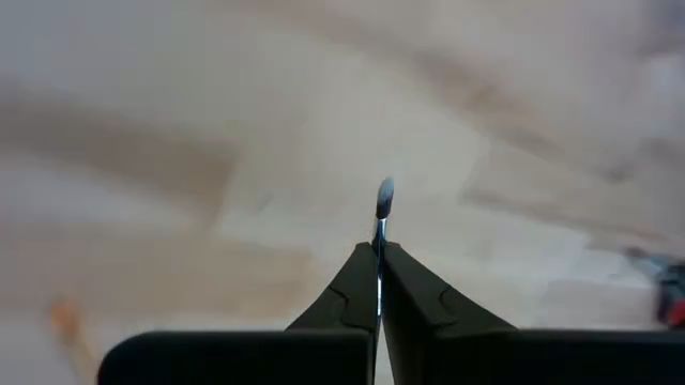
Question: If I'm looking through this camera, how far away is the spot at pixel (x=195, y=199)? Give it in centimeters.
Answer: 14.3 cm

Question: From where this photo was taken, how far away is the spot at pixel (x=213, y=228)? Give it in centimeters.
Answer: 15.1 cm

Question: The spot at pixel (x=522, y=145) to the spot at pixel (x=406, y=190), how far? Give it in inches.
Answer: 3.2 in

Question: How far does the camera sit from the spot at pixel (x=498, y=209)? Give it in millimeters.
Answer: 218 mm

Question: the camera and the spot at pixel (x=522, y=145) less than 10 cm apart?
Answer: no

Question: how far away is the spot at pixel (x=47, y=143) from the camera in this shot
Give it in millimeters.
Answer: 117 mm

